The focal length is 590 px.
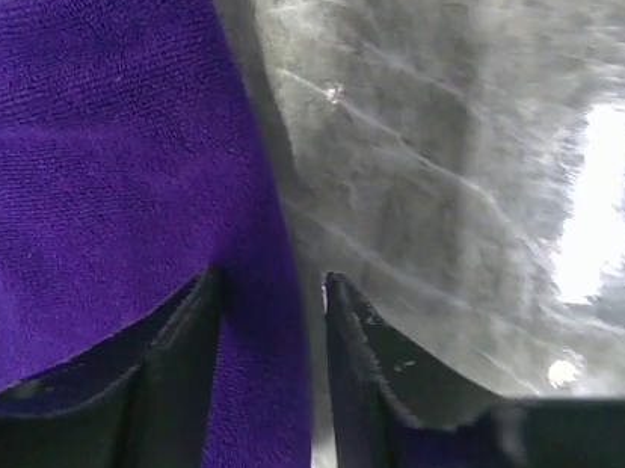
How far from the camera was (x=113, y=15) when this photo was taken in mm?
132

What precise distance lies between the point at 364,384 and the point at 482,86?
0.079m

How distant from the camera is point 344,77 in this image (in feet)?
0.452

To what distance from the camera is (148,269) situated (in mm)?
157

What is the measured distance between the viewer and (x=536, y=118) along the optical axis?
0.130m

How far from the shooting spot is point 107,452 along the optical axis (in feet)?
0.213

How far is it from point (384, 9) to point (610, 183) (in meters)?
0.063

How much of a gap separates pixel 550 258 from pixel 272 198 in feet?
0.222

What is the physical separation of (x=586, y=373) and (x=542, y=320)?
0.017 meters

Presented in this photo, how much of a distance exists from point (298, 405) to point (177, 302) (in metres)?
0.057

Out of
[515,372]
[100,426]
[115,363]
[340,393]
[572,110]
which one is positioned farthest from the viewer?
[515,372]

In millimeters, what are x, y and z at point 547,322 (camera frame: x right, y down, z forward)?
(57, 21, 145)

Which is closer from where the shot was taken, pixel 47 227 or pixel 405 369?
pixel 405 369

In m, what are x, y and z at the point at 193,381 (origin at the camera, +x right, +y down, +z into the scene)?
(-0.023, 0.029, 0.115)

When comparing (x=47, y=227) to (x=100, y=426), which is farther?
(x=47, y=227)

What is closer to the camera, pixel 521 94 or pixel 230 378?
pixel 521 94

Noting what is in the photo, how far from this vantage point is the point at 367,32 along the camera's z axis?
5.23 inches

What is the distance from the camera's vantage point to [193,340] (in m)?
0.114

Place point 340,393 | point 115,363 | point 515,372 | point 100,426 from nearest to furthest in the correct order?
point 100,426
point 115,363
point 340,393
point 515,372

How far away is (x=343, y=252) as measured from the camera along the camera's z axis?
15.3 centimetres

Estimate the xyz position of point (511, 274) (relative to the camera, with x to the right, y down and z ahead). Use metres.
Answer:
(0.048, 0.010, 0.144)

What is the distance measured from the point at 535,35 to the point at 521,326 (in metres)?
0.069

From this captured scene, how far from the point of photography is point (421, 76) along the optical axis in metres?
0.133
